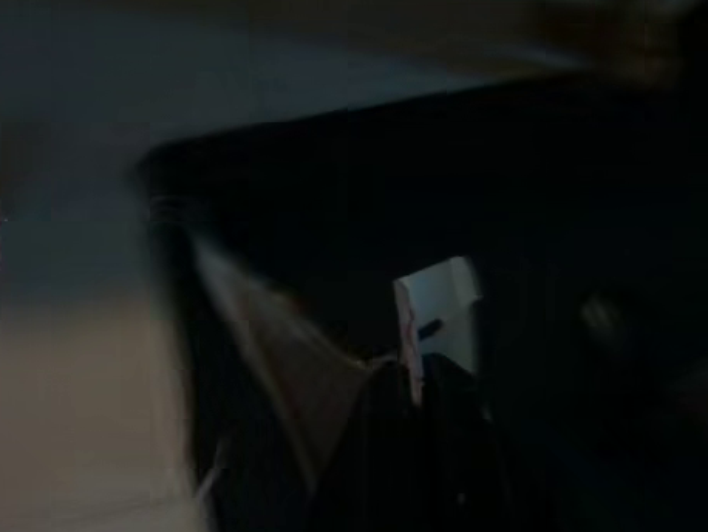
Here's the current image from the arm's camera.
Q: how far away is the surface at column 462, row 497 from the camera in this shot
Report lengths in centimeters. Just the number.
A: 7.7
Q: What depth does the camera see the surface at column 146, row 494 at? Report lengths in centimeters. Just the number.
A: 59.1
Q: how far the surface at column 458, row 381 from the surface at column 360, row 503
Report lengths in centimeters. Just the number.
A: 3.1
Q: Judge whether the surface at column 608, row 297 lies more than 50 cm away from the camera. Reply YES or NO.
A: YES
